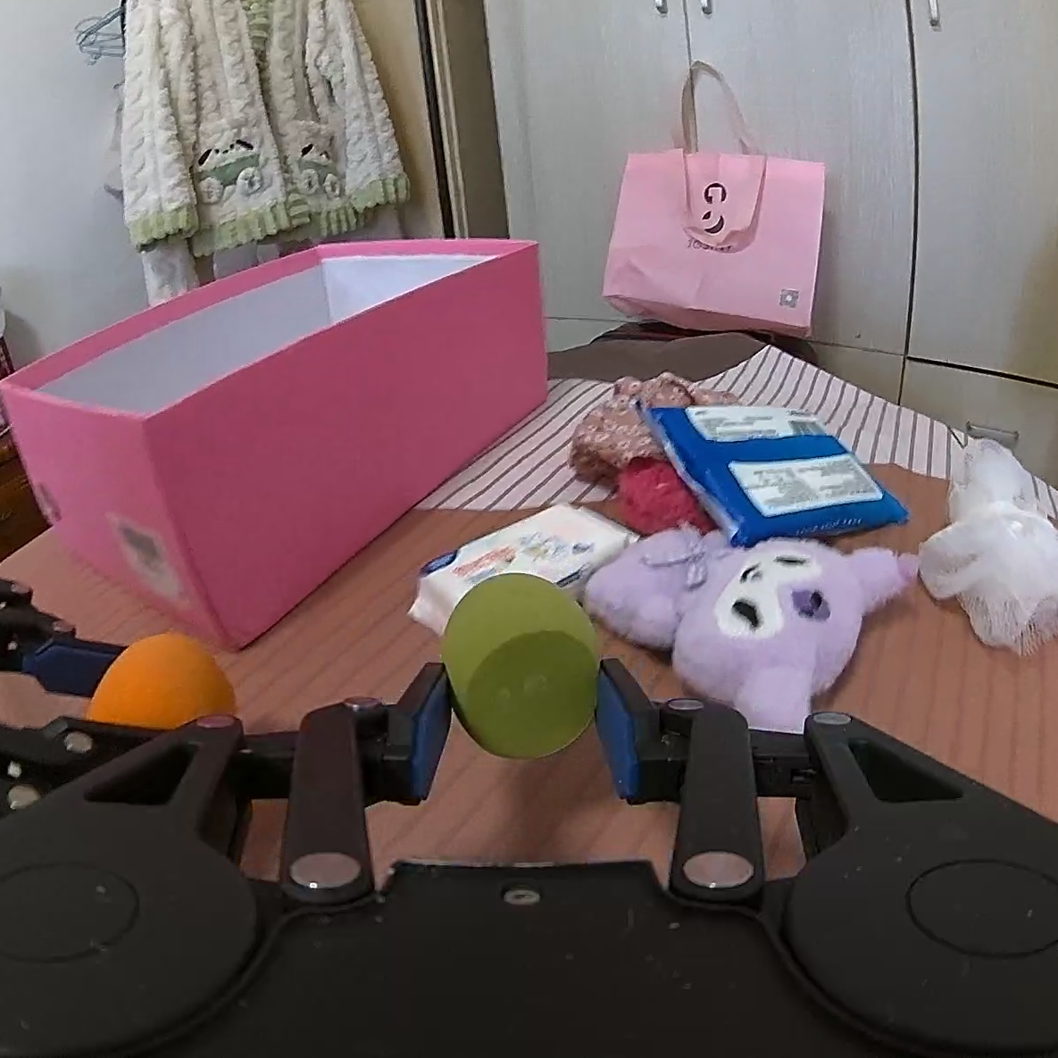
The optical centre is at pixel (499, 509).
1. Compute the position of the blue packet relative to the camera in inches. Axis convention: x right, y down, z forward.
(4.4, -1.1, 11.0)
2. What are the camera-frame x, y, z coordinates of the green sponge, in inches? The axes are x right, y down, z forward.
(0.0, 1.1, 5.1)
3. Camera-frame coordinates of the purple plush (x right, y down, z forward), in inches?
(3.0, 1.1, 8.1)
